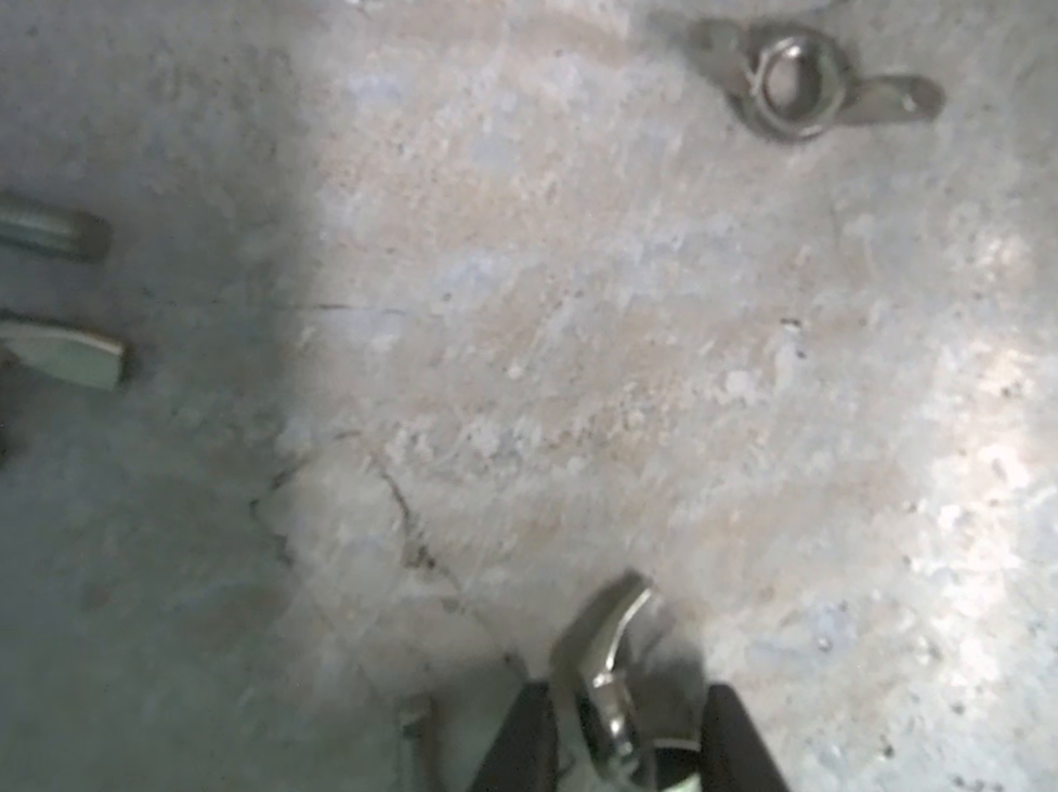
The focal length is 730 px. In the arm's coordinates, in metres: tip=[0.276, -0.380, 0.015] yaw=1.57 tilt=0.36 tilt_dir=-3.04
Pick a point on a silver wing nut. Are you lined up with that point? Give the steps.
Silver wing nut: pixel (604, 677)
Going straight down, the gripper lands at: (634, 678)
Gap right in the picture ~ -0.004 m
Gap up in the picture ~ 0.001 m
Picture right, in the arm's axes = (cos(yaw), sin(yaw)) = (cos(1.57), sin(1.57)) = (0.001, 1.000)
Picture up, in the arm's axes = (-sin(yaw), cos(yaw)) = (-1.000, 0.001)
Move = gap right * picture right + gap up * picture up = -0.004 * (0.001, 1.000) + 0.001 * (-1.000, 0.001) = (-0.001, -0.004) m
Goal = tip + move = (0.276, -0.380) + (-0.001, -0.004) = (0.275, -0.384) m
Length of the move = sqrt((-0.001)**2 + (-0.004)**2) = 0.004 m
Lined up (within 0.02 m)? 0.004 < 0.02, so yes
